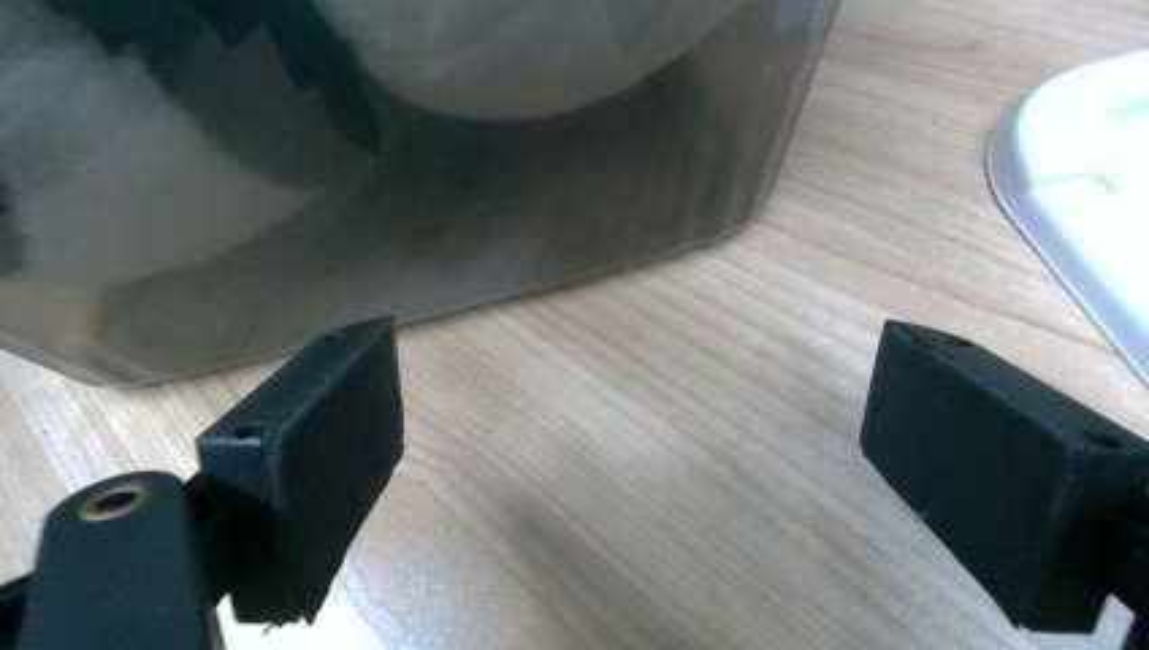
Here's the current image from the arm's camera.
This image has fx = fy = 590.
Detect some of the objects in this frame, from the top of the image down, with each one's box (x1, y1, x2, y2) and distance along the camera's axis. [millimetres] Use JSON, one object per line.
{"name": "clear plastic container", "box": [0, 0, 837, 385], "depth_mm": 97}
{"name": "white plastic object", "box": [317, 0, 745, 119], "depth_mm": 89}
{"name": "white plastic object", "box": [986, 51, 1149, 382], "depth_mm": 143}

